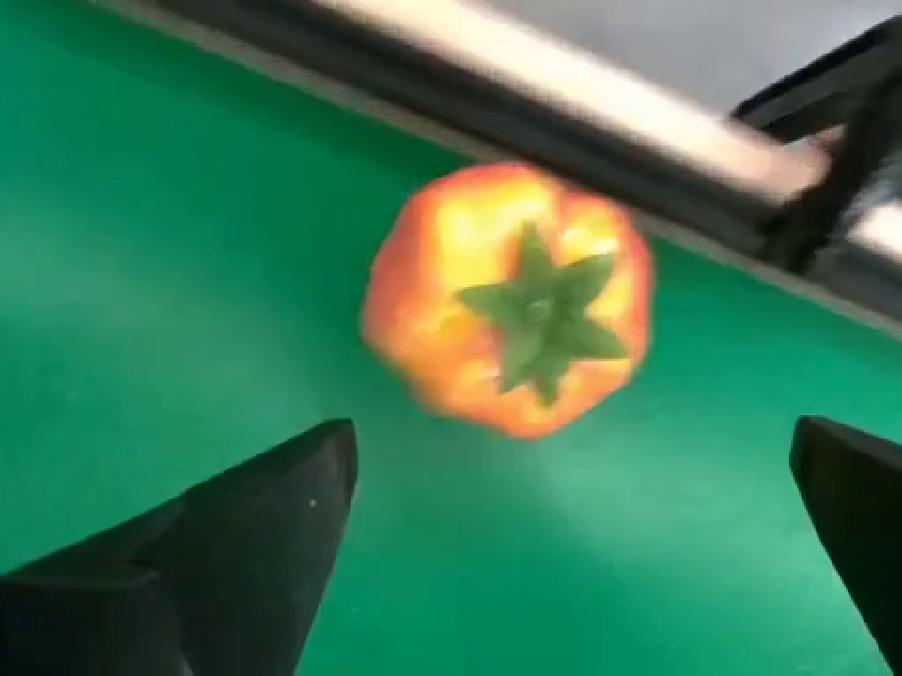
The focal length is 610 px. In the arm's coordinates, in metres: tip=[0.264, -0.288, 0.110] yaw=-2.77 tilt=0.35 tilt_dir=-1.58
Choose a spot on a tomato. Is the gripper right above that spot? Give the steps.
Tomato: at (513, 305)
Going straight down, the gripper lands at: (541, 400)
Error right in the image ~ -0.008 m
Error up in the image ~ 0.026 m
Image right, in the arm's axes = (cos(yaw), sin(yaw)) = (cos(-2.77), sin(-2.77)) = (-0.932, -0.363)
Image up, in the arm's axes = (-sin(yaw), cos(yaw)) = (0.363, -0.932)
Move = error right * image right + error up * image up = -0.008 * (-0.932, -0.363) + 0.026 * (0.363, -0.932) = (0.017, -0.021) m
New position = tip + move = (0.264, -0.288) + (0.017, -0.021) = (0.281, -0.309) m
Distance to move = sqrt(0.017**2 + (-0.021)**2) = 0.027 m
Lined up (within 0.02 m)? 0.027 >= 0.02, so no
